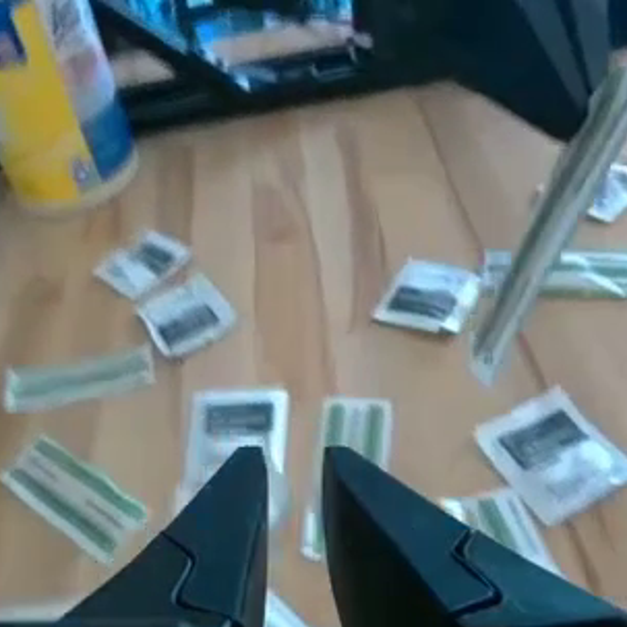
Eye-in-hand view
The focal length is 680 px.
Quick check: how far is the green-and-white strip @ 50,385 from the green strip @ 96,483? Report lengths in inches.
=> 3.3 in
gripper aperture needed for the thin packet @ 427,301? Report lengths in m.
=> 0.048 m
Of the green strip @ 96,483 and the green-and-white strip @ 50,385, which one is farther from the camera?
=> The green-and-white strip
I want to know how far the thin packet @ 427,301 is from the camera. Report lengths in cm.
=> 39.3 cm
